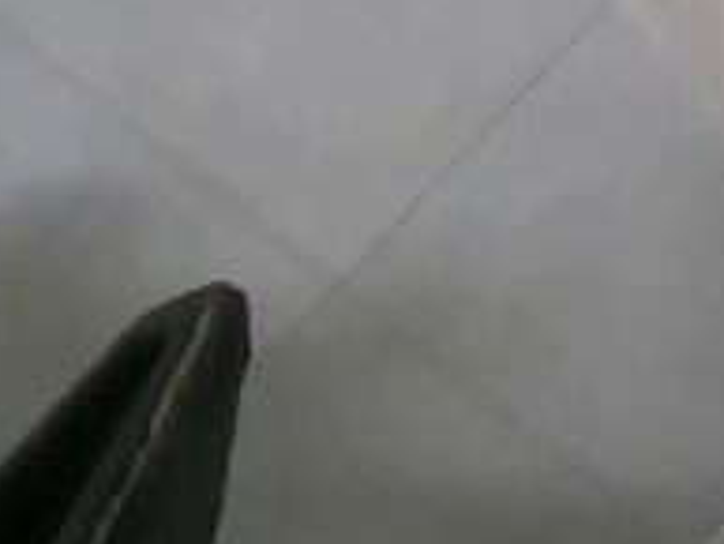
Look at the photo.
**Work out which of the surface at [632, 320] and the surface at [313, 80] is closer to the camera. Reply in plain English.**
The surface at [313, 80] sits closer.

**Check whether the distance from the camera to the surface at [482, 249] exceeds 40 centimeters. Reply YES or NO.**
YES

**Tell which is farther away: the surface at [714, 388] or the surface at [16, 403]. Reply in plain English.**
The surface at [714, 388], by depth.

